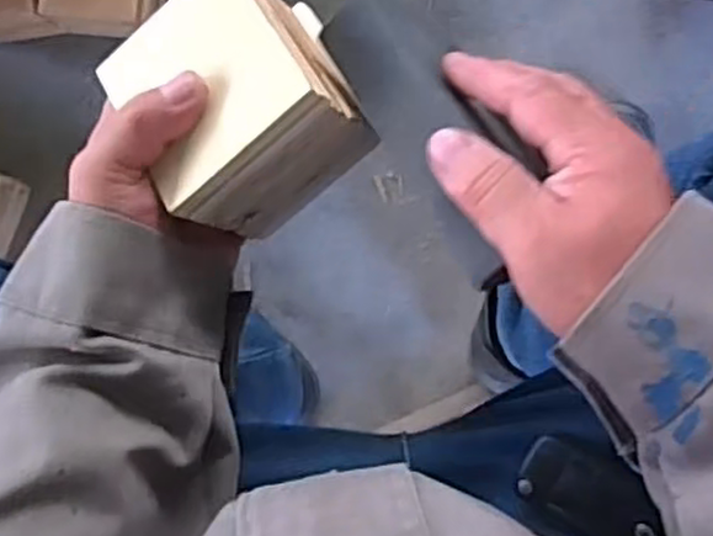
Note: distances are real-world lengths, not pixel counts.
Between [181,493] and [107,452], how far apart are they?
0.166 ft

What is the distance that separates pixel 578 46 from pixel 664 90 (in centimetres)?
9.0

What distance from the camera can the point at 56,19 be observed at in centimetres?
80.3

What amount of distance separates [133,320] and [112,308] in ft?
0.037

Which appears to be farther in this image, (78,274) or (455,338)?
(455,338)

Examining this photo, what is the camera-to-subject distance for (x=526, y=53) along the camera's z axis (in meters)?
0.809

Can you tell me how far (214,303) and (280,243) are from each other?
16.29 inches

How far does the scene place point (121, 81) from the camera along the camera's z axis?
41.7 cm

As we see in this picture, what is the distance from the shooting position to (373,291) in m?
0.824

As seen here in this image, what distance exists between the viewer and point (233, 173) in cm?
38.7

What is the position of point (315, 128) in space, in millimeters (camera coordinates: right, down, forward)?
(-18, -63, 390)

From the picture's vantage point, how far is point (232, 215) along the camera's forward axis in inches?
16.45

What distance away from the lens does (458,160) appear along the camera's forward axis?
352 millimetres

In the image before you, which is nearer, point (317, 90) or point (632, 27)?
point (317, 90)

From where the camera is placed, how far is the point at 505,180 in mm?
341

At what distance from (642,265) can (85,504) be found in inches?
9.37

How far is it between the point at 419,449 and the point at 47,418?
0.170m

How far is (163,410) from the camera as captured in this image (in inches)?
15.32

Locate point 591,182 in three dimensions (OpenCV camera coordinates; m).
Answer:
(0.089, -0.033, 0.328)

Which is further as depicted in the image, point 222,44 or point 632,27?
point 632,27

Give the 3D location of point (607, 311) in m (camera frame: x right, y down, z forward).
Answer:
(0.093, 0.015, 0.324)
